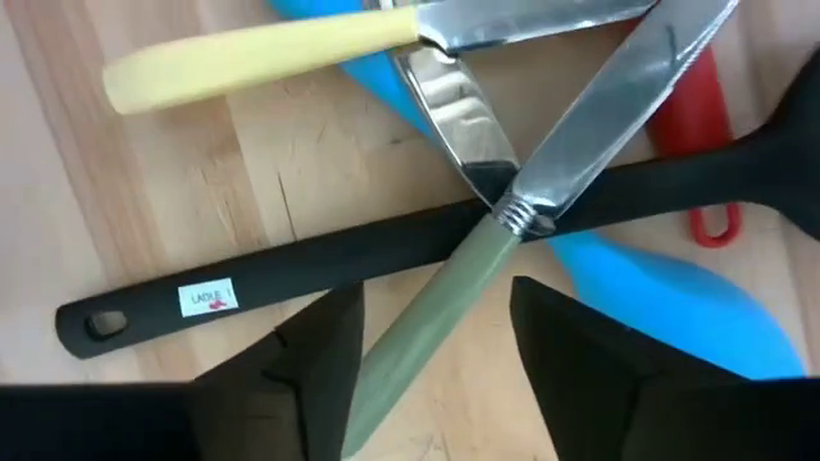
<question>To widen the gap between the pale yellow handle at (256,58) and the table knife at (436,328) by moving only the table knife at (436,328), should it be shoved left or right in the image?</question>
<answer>right</answer>
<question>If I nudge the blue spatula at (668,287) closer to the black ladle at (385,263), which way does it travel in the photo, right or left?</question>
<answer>left</answer>
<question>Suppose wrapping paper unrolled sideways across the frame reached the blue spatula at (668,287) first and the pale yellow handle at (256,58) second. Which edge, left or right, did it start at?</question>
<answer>right</answer>
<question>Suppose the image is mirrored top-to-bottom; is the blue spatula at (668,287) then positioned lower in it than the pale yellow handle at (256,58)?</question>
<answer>no</answer>
